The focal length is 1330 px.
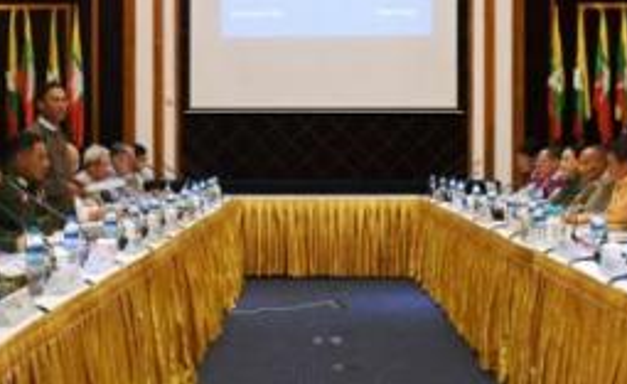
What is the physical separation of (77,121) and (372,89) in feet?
8.06

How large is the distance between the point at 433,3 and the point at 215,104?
78.5 inches

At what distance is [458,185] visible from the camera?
29.6 ft

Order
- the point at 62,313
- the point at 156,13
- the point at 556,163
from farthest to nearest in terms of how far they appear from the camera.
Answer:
the point at 156,13, the point at 556,163, the point at 62,313

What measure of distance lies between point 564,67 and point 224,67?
2816 mm

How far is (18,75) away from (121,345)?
7.36m

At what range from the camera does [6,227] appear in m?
5.22

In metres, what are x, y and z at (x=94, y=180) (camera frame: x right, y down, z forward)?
(-1.29, -0.07, 7.83)

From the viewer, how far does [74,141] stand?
11.0 m

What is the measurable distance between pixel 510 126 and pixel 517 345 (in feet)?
20.9

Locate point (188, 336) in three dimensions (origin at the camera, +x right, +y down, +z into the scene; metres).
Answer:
(-0.52, 0.60, 5.50)

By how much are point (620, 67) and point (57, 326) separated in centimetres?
864

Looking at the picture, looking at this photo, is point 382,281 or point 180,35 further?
point 180,35

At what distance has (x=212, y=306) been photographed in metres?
6.55

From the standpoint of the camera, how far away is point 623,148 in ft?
19.4

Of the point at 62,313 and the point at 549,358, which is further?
the point at 549,358

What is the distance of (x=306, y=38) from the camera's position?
1088cm

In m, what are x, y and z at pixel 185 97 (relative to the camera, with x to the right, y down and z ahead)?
(-1.07, -0.79, 11.15)

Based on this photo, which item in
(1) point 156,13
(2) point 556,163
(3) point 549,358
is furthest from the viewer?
(1) point 156,13

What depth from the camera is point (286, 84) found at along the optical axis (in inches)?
433

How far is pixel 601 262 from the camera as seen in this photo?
13.6ft

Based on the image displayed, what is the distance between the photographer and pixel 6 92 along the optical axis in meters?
11.0

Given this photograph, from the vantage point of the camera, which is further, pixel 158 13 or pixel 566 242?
pixel 158 13
